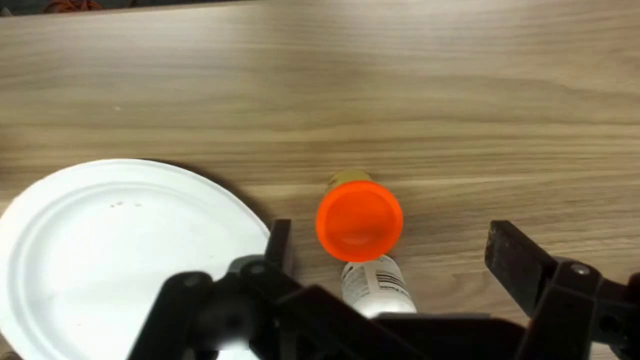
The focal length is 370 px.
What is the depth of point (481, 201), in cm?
27.3
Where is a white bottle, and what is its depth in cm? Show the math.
Pixel: (374, 289)
Opposite edges: (342, 291), (404, 283)
Size in pixels = √((404 - 342)² + (291 - 283)²) = 63 px
Actual size ≈ 4.4 cm
Distance from the camera = focal length × actual size / size in pixels = 370 × 4.4 / 63 = 25.8 cm
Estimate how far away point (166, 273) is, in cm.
28.5
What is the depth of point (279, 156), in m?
0.260
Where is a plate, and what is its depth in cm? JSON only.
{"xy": [123, 221], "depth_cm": 27.1}
